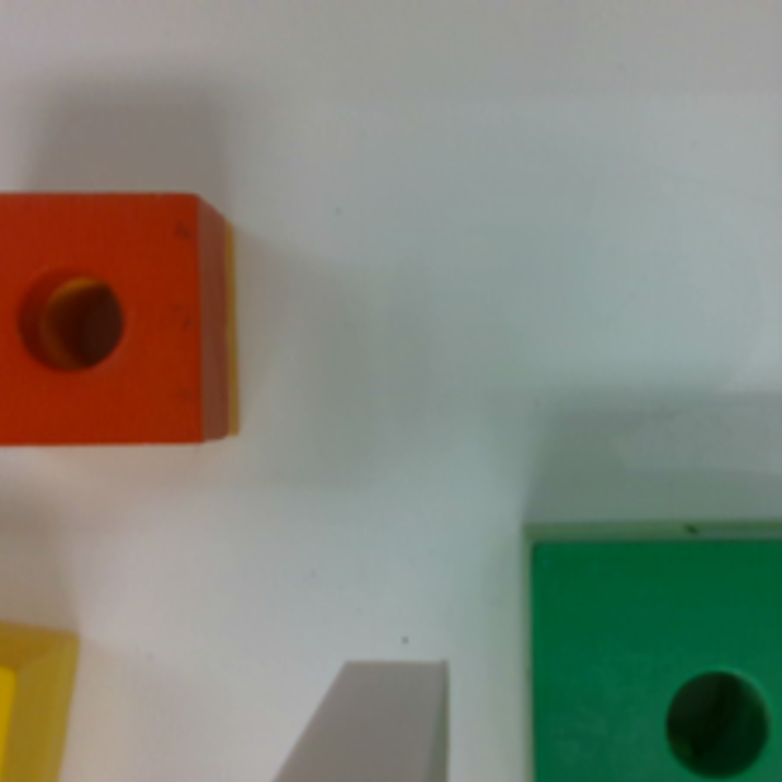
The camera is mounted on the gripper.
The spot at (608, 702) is 1.1 inches above the table.
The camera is 7.9 inches above the table.
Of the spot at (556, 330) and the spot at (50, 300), the spot at (556, 330) is lower.
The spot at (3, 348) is 1.1 inches above the table.
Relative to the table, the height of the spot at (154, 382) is 1.1 inches.
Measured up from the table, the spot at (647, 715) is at 1.1 inches.
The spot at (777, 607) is 1.1 inches above the table.
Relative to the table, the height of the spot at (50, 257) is 1.1 inches.
